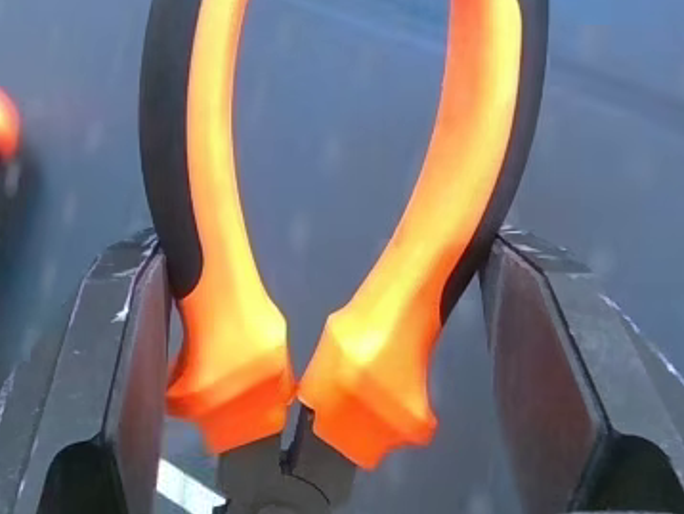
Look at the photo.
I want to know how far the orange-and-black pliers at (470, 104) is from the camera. 12.1 cm
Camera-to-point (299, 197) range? 21.3 cm
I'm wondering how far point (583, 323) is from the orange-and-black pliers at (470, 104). 3.8 cm
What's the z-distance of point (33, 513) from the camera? 7.6 cm
